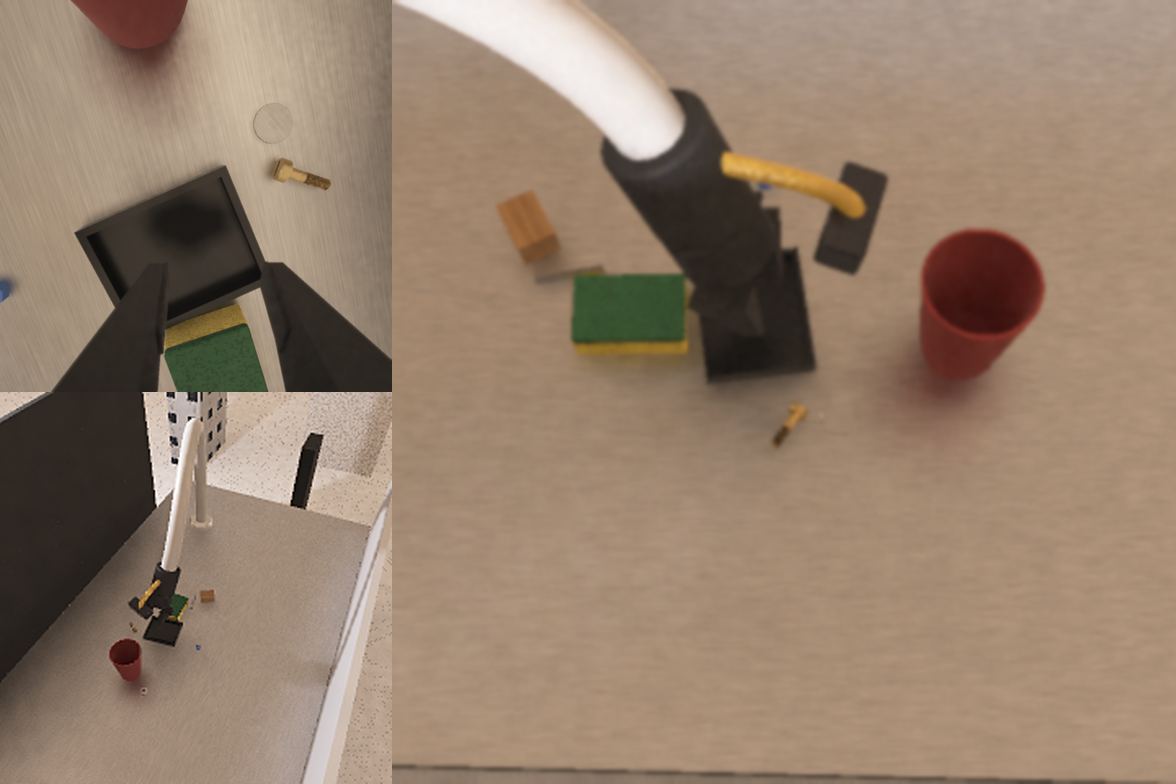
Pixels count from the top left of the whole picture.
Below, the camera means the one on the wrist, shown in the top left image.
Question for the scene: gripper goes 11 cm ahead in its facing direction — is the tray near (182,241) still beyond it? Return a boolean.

false

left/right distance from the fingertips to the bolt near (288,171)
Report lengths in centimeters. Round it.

right: 5 cm

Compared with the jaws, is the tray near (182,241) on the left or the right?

left

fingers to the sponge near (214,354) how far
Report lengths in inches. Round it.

3 in

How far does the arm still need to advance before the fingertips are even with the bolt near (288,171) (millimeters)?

65 mm

